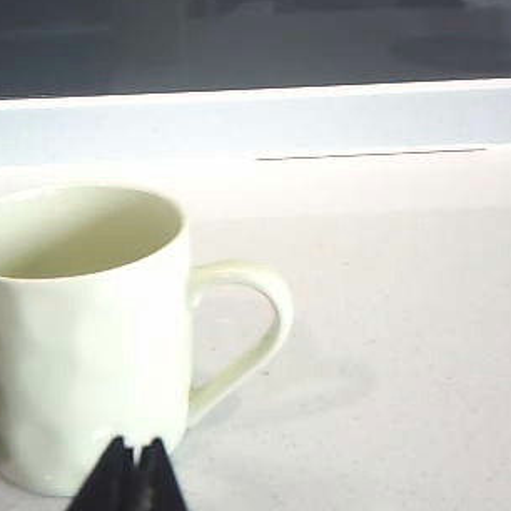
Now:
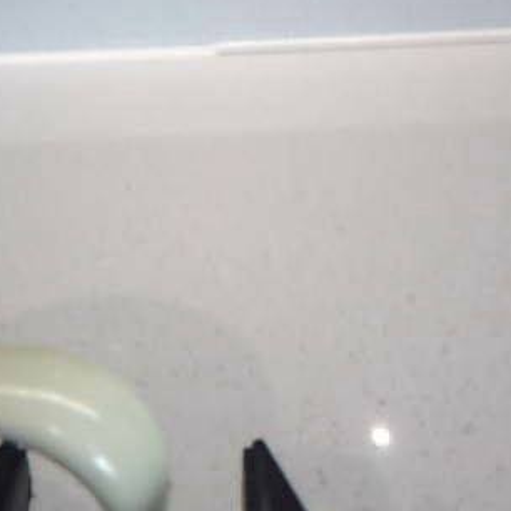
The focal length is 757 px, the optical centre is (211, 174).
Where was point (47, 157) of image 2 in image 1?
hidden
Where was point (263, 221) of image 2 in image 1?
[298, 261]
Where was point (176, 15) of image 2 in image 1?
[226, 134]
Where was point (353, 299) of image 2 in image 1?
[354, 299]
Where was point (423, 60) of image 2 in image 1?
[397, 165]
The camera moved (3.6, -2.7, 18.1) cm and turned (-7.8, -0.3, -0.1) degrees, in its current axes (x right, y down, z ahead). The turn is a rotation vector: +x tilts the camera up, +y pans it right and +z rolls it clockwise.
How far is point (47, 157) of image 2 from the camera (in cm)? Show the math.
Same point in image 1: hidden, so can't triangulate
Estimated depth ~ 32.3 cm
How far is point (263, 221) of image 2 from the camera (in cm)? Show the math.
Same point in image 1: (298, 261)
Lens distortion: small
With the camera's turn undone = (298, 261) rotated by (7.8, 0.3, 0.1) degrees = (301, 158)
Shift in y = 158 - 221 = -63 px
Pixels from centre = 158 - 174 = -16 px
Depth = (focal length * move down - pixels from centre * move ahead) / shift = (757 * (-2.7) - (-16) * 18.1) / (-63) = (-2043.9 - (-289.6)) / (-63) = -1754.3 / (-63) = 27.8 cm
